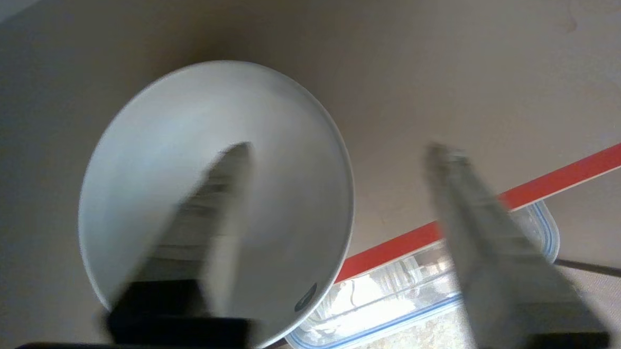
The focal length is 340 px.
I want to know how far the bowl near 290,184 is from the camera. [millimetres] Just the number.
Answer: 169
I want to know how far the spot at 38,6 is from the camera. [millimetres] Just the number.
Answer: 258
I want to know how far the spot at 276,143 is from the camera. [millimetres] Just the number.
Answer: 171
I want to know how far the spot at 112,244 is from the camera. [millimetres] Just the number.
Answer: 155
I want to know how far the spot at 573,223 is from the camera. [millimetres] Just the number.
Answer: 348
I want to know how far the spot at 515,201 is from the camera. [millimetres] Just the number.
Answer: 166
